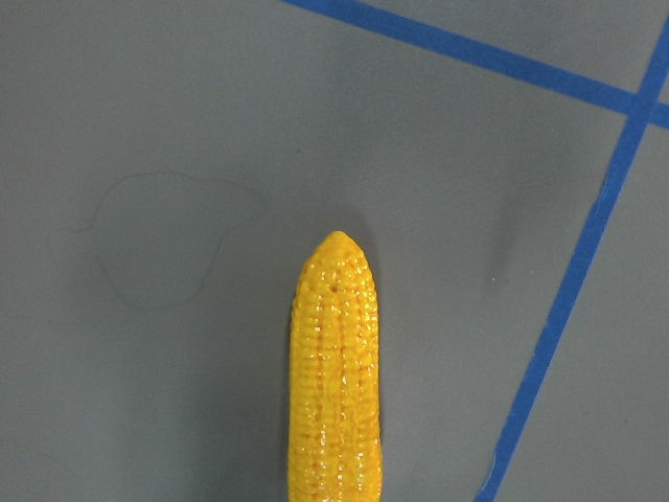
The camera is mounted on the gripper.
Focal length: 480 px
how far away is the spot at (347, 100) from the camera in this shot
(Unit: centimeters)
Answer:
The depth is 22.1 cm.
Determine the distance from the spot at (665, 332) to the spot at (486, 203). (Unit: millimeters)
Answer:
I get 111 mm.
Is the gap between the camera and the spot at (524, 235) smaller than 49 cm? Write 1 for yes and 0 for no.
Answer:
1
